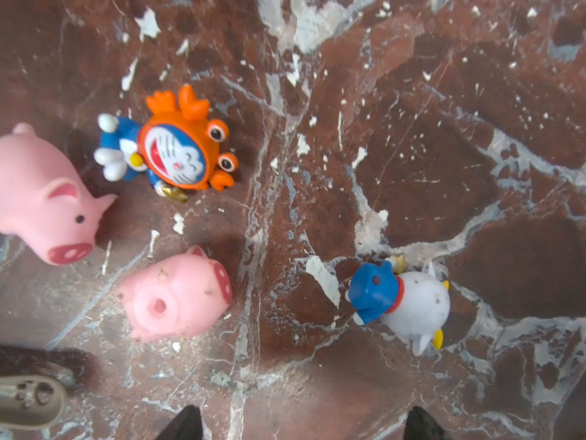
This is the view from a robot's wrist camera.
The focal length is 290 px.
(1) If you covered the half of the photo that doesn't show the orange-hooded figurine at 181,149, which half would stay visible, right or left?
Solution: left
(2) If a sideways scanning beam hits the orange-hooded figurine at 181,149 after the white-headed figurine at 404,303, is it travelling toward the left or right?
Solution: left
(3) Because of the white-headed figurine at 404,303, which side of the frame is the risky lane, right or left?
Solution: right
(4) If the robot must leave behind whichever item appears nearer the top of the photo, which of the white-headed figurine at 404,303 or the orange-hooded figurine at 181,149 does it take?
Solution: the white-headed figurine
